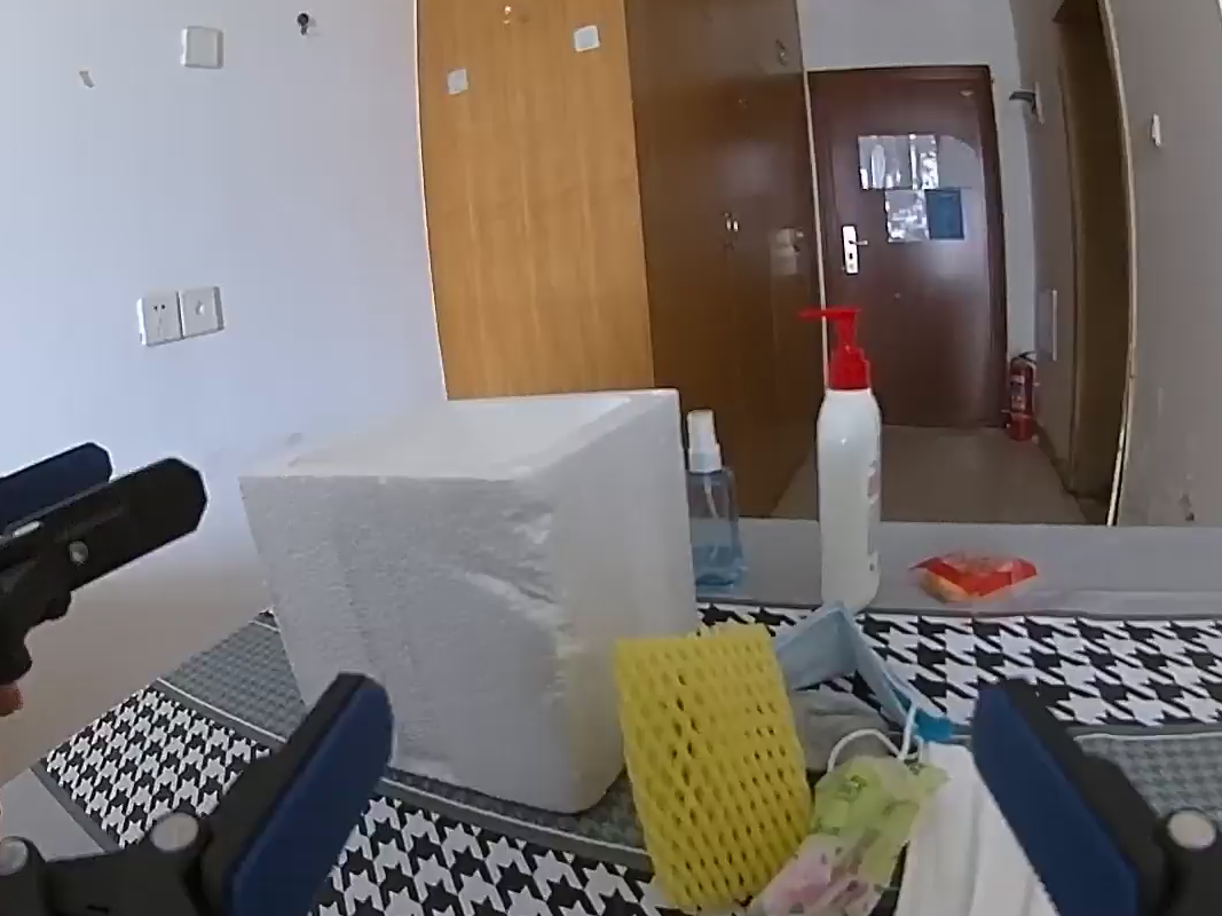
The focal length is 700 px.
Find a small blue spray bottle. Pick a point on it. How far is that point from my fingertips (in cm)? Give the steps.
Where the fingertips would meet: pixel (686, 673), depth ~ 12.9 cm
Small blue spray bottle: pixel (708, 482), depth ~ 49.6 cm
Ahead = object depth - fingertip depth = 49.6 - 12.9 = 36.7 cm
Right of the fingertips ~ 1.8 cm
Down from the fingertips ~ -3.4 cm
Distance = sqrt(ahead**2 + right**2 + down**2) = sqrt(36.7**2 + 1.8**2 + (-3.4)**2) = 36.9 cm
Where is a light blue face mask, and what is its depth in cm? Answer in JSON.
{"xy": [822, 648], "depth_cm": 37.4}
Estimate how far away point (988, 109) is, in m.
3.140
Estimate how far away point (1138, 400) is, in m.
1.729
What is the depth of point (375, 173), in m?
1.421
